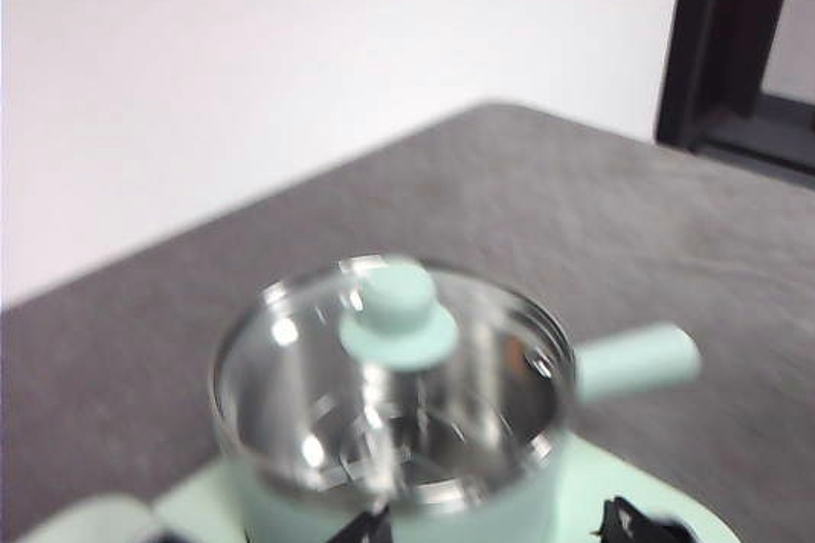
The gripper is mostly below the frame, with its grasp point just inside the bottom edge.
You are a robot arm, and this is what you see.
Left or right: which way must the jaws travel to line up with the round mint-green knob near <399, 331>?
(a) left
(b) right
a
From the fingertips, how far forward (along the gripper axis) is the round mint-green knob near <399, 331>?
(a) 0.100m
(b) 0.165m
b
